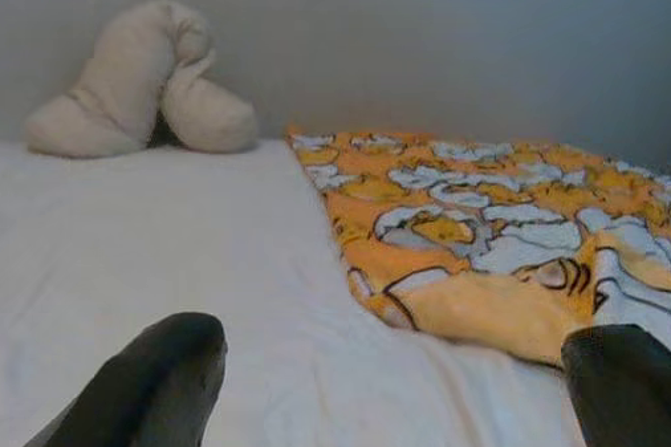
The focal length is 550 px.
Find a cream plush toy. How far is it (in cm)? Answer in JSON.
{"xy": [150, 63], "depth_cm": 109.0}
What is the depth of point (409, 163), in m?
1.14
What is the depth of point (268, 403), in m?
0.44
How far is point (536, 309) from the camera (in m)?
0.54
